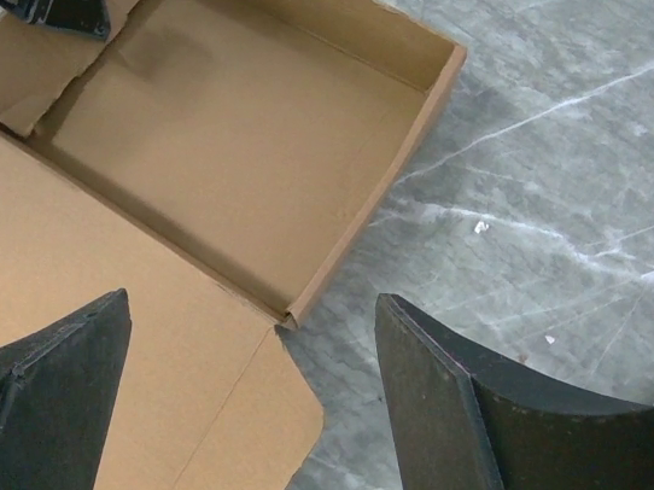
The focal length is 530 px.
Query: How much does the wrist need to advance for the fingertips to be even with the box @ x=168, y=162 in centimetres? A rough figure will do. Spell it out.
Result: Nineteen centimetres
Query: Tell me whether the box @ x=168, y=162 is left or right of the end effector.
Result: Left
